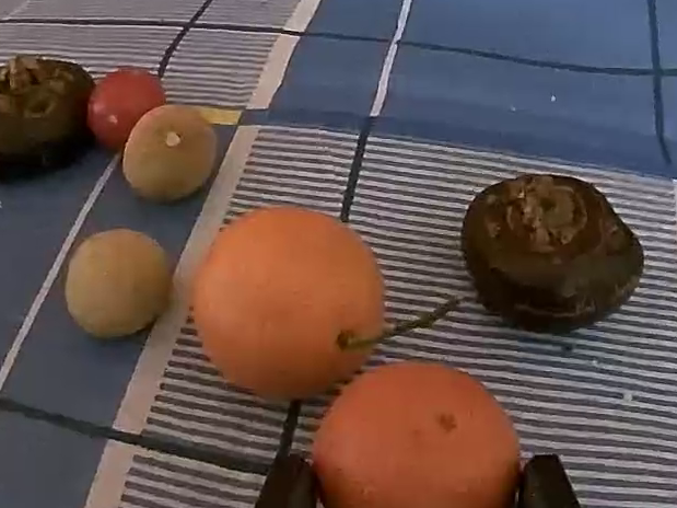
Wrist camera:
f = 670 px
**Supposing the image were spun a quarter turn twice, would the red fruit seen at x=123, y=94 lie to the right or left of the dark wrinkled fruit seen at x=548, y=253?**
right

**If the picture stays fixed, which way must the frame move to put the dark wrinkled fruit seen at x=548, y=253 in the centre, right or left?**
right

